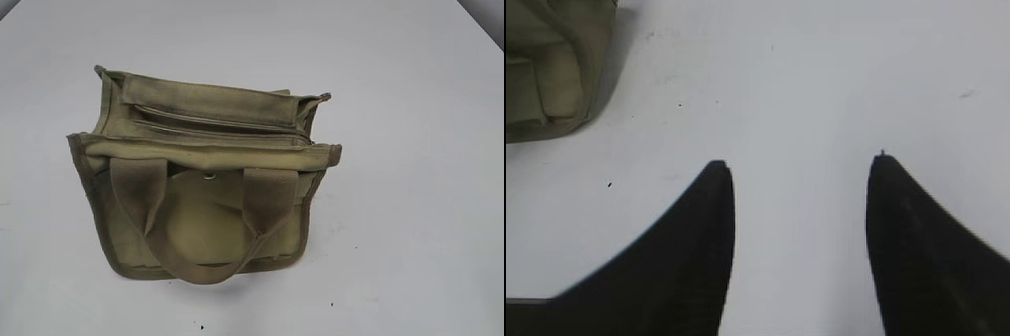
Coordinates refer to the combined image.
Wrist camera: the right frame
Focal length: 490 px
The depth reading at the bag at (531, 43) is 0.363 m.
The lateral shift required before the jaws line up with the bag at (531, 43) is 0.192 m to the left.
